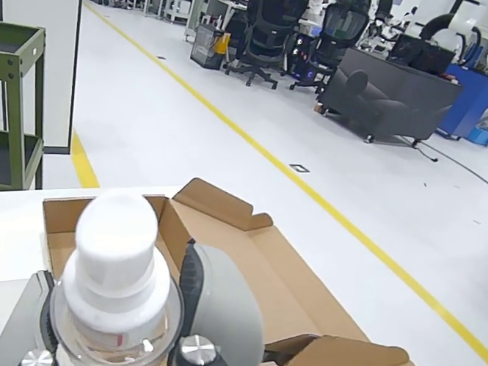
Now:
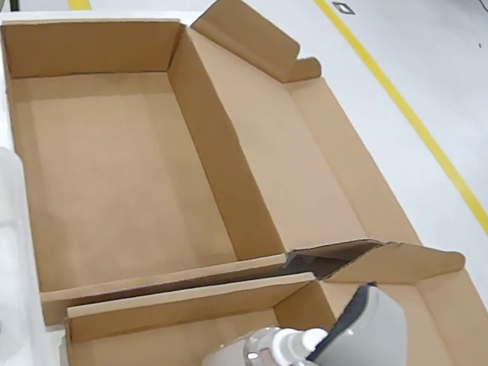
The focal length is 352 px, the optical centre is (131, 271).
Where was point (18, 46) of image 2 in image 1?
[53, 214]
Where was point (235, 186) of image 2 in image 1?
hidden
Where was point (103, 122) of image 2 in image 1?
hidden
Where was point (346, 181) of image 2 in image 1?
[303, 298]
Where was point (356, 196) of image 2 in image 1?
[312, 309]
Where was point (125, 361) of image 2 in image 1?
out of view
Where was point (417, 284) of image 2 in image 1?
out of view
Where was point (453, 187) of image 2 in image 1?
[425, 303]
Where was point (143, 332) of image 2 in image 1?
out of view
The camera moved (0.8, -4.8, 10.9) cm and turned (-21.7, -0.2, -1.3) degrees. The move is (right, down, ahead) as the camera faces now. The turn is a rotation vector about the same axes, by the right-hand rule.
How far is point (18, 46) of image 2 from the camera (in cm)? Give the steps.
In image 1: (53, 214)
Lens distortion: too large to triangulate
Depth ≈ 38.8 cm
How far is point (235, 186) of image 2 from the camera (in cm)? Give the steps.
In image 1: hidden, so can't triangulate
Depth ≈ 35.6 cm
